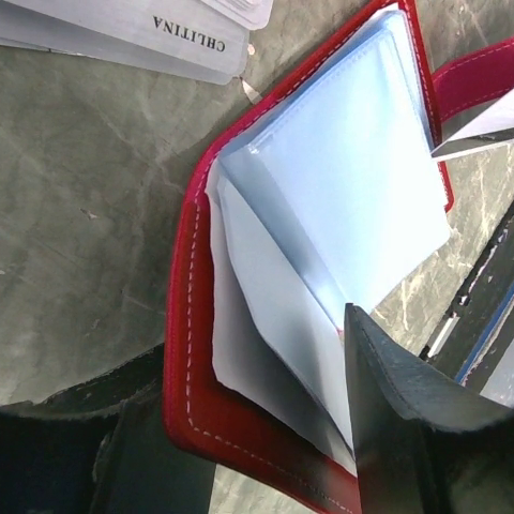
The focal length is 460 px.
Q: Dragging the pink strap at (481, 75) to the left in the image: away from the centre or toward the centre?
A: toward the centre
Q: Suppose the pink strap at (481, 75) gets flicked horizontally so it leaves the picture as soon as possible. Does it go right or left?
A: right
